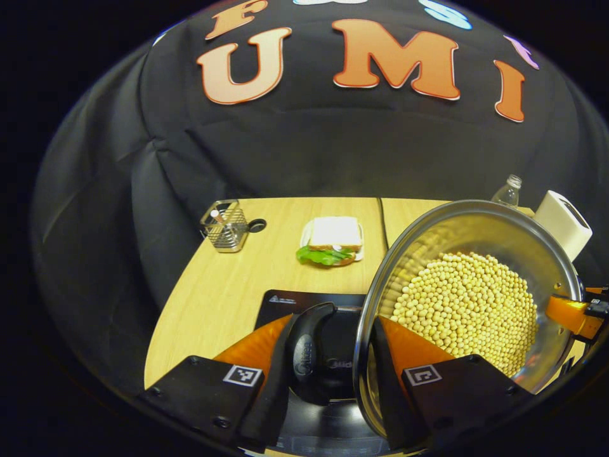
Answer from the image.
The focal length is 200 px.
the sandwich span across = 4 in
